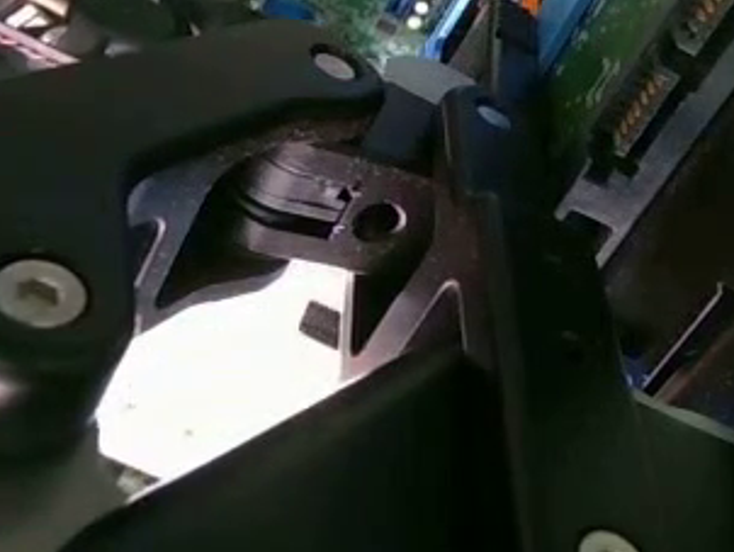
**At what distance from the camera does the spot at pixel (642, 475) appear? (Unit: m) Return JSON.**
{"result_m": 0.076}

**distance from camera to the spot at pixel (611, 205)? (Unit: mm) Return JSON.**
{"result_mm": 119}

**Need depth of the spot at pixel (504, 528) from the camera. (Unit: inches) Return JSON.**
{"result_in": 2.8}

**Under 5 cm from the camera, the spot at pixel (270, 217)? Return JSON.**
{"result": false}

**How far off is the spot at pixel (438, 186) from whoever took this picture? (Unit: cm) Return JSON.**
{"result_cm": 11.3}

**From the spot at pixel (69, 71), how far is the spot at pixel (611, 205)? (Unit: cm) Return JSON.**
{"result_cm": 6.4}

